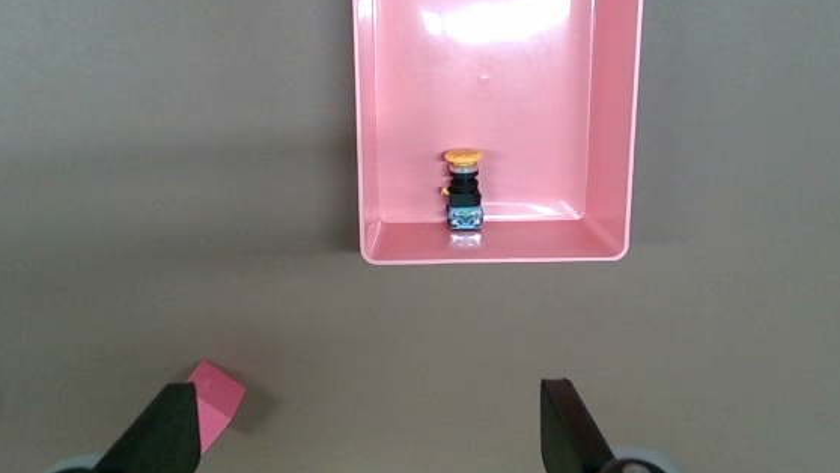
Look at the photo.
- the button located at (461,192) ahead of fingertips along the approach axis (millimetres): 423
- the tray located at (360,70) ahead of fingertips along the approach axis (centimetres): 36
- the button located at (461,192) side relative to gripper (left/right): right
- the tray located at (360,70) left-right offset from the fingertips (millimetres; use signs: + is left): 28
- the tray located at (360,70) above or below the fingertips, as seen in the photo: above
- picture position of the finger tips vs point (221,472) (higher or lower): higher
